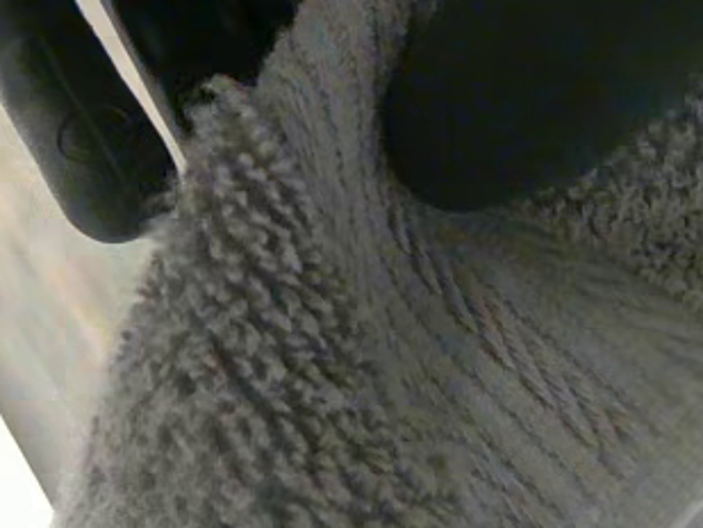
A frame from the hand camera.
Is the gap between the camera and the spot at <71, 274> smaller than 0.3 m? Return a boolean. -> False
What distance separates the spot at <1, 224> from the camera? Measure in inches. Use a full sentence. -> Looking through the camera, the spot at <1, 224> is about 24.2 in away.
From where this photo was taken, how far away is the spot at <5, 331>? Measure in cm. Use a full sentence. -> The depth of the spot at <5, 331> is 62.4 cm.
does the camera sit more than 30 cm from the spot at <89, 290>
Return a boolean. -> True
